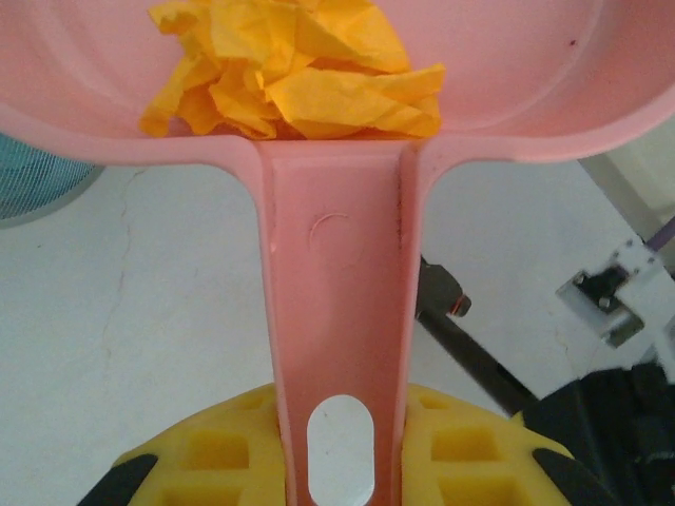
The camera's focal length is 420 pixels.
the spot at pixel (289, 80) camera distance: 8.2 cm
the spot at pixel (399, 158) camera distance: 6.8 cm
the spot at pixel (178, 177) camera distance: 38.8 cm
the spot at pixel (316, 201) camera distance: 6.9 cm
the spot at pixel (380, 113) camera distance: 8.4 cm
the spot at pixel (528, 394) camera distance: 26.1 cm
